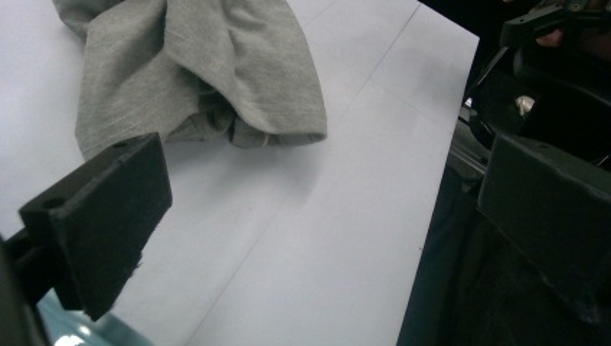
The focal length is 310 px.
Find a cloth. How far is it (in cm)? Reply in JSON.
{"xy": [195, 71], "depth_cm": 16.1}
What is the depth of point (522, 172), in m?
0.075
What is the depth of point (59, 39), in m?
0.228
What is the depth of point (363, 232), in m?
0.229
